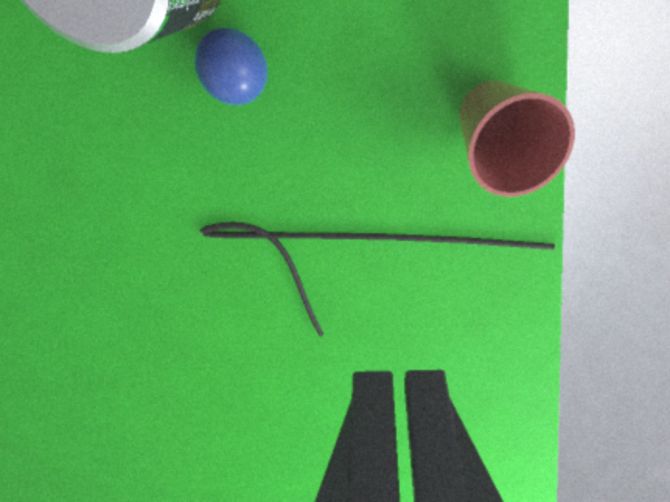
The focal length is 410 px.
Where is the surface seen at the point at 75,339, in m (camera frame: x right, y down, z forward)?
(-0.290, 0.102, 0.491)

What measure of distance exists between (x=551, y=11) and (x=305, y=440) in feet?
1.881

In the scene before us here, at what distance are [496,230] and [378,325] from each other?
166 mm

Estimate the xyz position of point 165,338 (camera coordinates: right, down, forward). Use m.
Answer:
(-0.189, 0.101, 0.484)

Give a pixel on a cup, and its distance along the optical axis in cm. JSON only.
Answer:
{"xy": [515, 137], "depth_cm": 31.5}

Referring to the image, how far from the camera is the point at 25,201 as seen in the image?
1.293 feet

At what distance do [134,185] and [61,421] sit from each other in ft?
1.322

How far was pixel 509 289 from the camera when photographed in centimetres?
42.3

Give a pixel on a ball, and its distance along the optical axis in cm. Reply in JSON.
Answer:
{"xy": [230, 66], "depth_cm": 27.7}

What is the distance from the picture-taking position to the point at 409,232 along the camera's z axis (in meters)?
0.390

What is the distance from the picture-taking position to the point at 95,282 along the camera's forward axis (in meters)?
0.442

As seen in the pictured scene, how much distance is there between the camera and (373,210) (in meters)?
0.380

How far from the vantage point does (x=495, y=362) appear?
48.6cm

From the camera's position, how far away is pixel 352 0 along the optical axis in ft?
0.961

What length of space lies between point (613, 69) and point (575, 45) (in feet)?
0.372

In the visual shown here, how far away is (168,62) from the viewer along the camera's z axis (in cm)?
32.3
